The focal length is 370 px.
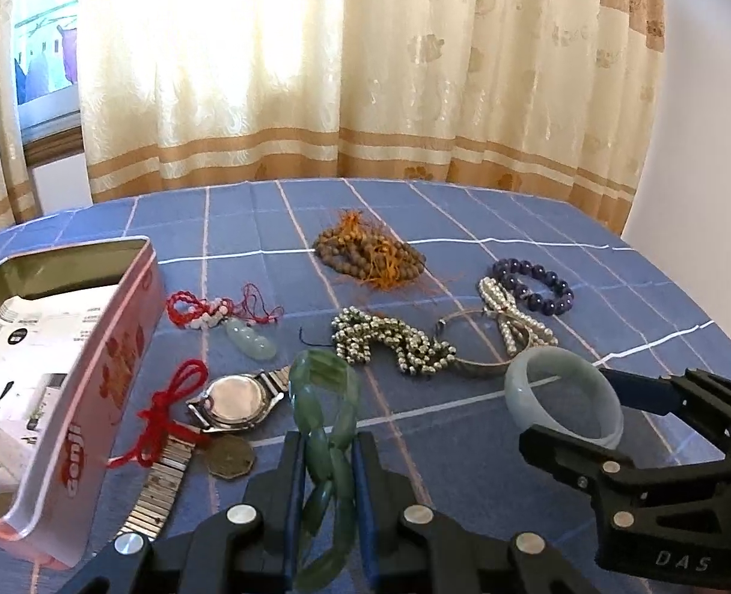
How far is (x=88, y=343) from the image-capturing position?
0.427 ft

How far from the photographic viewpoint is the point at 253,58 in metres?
0.615

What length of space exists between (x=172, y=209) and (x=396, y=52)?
64.5 cm

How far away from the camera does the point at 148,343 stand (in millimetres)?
197

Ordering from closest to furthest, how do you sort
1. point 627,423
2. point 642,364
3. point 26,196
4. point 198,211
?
1. point 627,423
2. point 642,364
3. point 198,211
4. point 26,196

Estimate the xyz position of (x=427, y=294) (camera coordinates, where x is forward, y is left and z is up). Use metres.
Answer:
(0.280, -0.047, 0.003)

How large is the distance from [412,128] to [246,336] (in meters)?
0.771

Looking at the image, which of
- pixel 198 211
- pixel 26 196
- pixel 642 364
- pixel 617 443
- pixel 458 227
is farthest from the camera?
pixel 26 196

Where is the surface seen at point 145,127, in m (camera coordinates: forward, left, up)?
(0.640, 0.456, 0.389)

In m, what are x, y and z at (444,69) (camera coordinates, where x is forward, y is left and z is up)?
(0.742, -0.198, 0.541)

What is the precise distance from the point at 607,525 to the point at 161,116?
2.596ft

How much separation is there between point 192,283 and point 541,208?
0.534 meters

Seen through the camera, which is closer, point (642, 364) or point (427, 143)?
point (642, 364)

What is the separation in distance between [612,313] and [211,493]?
0.362 metres

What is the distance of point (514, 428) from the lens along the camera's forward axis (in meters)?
0.180

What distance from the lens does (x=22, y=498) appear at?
0.068 m

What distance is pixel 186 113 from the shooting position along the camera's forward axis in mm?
607

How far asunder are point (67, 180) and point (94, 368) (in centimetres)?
82.7

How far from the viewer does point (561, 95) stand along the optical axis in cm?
92.6

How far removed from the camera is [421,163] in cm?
86.6

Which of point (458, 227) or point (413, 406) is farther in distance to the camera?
point (458, 227)

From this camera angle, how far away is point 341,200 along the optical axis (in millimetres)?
425

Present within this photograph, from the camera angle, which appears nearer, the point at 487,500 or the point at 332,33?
the point at 487,500
